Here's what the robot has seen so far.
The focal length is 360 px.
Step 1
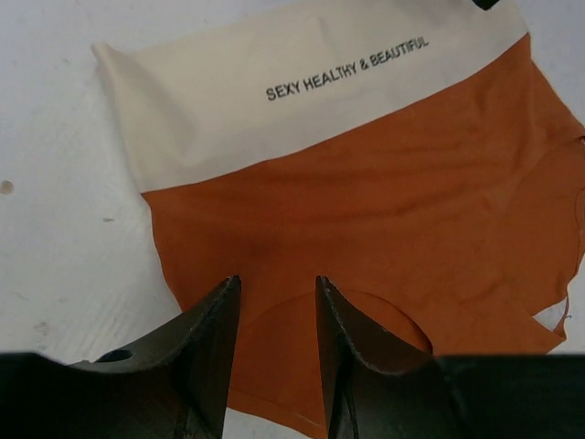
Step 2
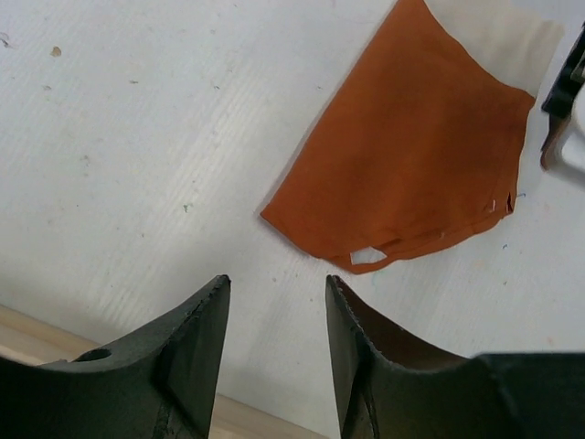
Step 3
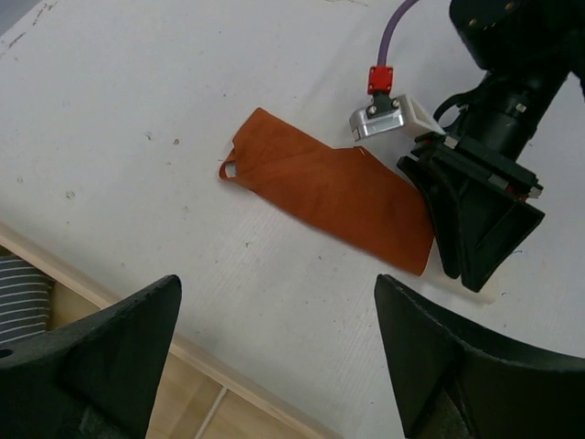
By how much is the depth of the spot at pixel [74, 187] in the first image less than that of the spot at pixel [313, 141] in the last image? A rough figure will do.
194 mm
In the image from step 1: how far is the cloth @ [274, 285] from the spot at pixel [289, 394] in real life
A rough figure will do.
about 62 mm
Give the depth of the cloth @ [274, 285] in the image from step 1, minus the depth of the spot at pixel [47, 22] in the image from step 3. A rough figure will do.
-162 mm
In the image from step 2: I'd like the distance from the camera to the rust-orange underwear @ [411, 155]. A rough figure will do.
about 273 mm
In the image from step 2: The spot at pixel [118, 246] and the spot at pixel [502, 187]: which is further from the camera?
the spot at pixel [502, 187]
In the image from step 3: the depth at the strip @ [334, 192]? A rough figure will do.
about 353 mm
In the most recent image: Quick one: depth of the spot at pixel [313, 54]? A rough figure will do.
about 398 mm
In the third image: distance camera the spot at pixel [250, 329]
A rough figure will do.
about 317 mm
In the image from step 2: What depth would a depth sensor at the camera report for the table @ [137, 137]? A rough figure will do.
about 229 mm
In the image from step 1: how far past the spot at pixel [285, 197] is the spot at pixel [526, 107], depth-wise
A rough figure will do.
about 57 mm
